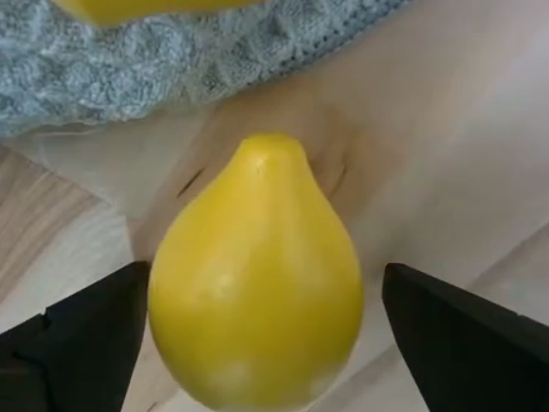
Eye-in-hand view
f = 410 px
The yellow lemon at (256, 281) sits 1.1 in from the gripper's fingertips.
